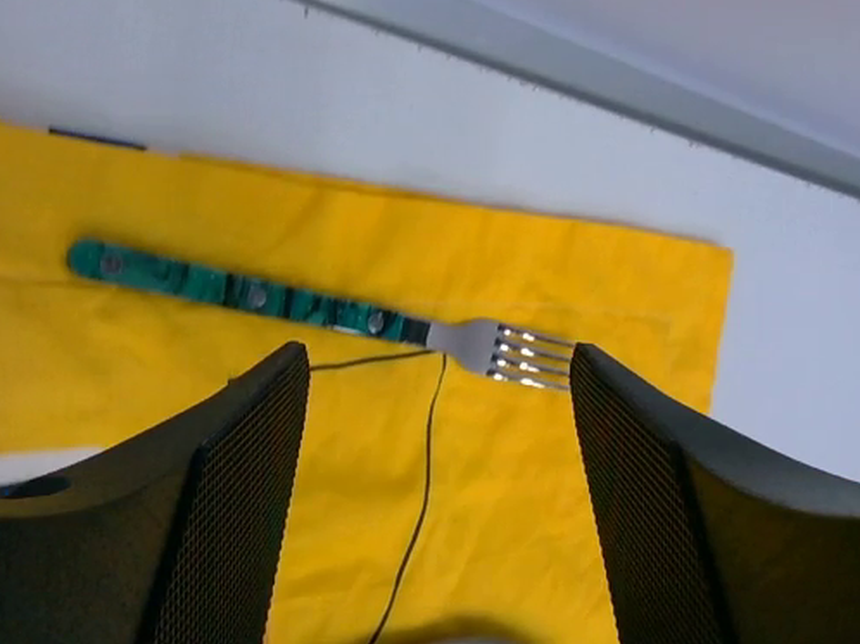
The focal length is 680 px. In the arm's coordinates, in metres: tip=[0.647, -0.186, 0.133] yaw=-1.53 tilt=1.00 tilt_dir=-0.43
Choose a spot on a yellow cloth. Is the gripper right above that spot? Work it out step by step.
Yellow cloth: at (23, 356)
Spot straight below the gripper: (262, 324)
Offset right in the picture ≈ -0.071 m
Offset up in the picture ≈ -0.005 m
Picture right, in the arm's axes = (cos(yaw), sin(yaw)) = (cos(-1.53), sin(-1.53)) = (0.041, -0.999)
Picture up, in the arm's axes = (-sin(yaw), cos(yaw)) = (0.999, 0.041)
Move = offset right × picture right + offset up × picture up = -0.071 × (0.041, -0.999) + (-0.005) × (0.999, 0.041) = (-0.008, 0.071) m
Goal = tip + move = (0.647, -0.186) + (-0.008, 0.071) = (0.639, -0.115) m
Distance to move = √((-0.008)² + 0.071²) = 0.071 m
Lined up (within 0.02 m)? 0.071 ≥ 0.02, so no
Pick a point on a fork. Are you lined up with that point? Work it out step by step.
Fork: at (498, 351)
Spot straight below the gripper: (262, 324)
Offset right in the picture ≈ 0.105 m
Offset up in the picture ≈ -0.017 m
Picture right, in the arm's axes = (cos(yaw), sin(yaw)) = (cos(-1.53), sin(-1.53)) = (0.041, -0.999)
Picture up, in the arm's axes = (-sin(yaw), cos(yaw)) = (0.999, 0.041)
Move = offset right × picture right + offset up × picture up = 0.105 × (0.041, -0.999) + (-0.017) × (0.999, 0.041) = (-0.013, -0.106) m
Goal = tip + move = (0.647, -0.186) + (-0.013, -0.106) = (0.634, -0.292) m
Distance to move = √((-0.013)² + (-0.106)²) = 0.107 m
Lined up (within 0.02 m)? 0.107 ≥ 0.02, so no
